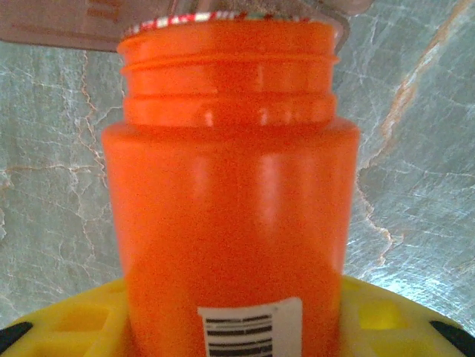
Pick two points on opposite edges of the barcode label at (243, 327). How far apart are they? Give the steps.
Physical span ≈ 2.0 cm
Opposite edges: (203, 327), (301, 327)
Span in pixels = 301 − 203 = 98 px
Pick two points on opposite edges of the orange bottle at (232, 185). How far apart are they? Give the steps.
Physical span ≈ 4.9 cm
Opposite edges: (110, 185), (352, 185)
Span in pixels = 352 − 110 = 242 px
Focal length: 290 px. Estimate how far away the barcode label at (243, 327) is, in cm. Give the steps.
Depth = focal length × physical span ÷ span in pixels = 290 × 2.0 ÷ 98 = 5.9 cm
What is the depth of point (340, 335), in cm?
6.2
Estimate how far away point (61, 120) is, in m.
0.119
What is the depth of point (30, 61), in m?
0.106
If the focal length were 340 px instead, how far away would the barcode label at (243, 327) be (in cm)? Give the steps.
Depth = focal length × physical span ÷ span in pixels = 340 × 2.0 ÷ 98 = 6.9 cm
